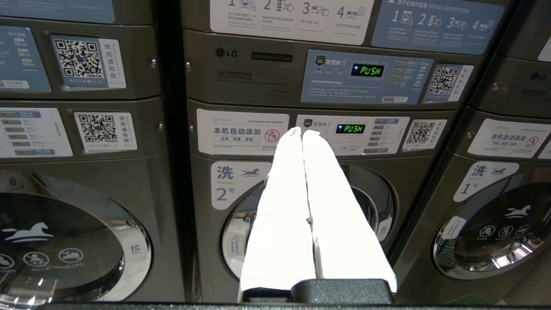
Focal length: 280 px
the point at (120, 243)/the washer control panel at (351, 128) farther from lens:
the point at (120, 243)
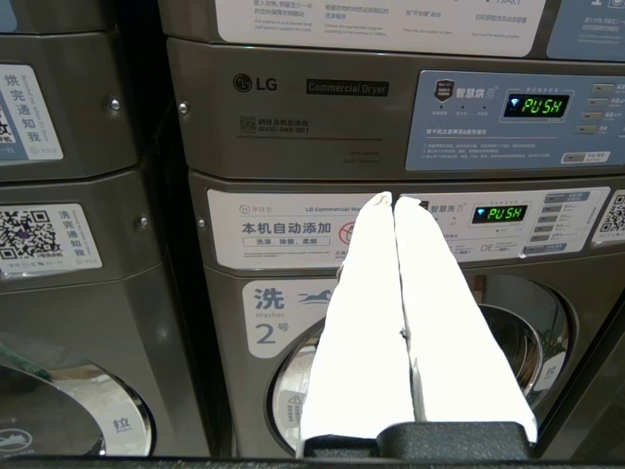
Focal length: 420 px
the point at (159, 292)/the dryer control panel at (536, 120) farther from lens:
the point at (159, 292)
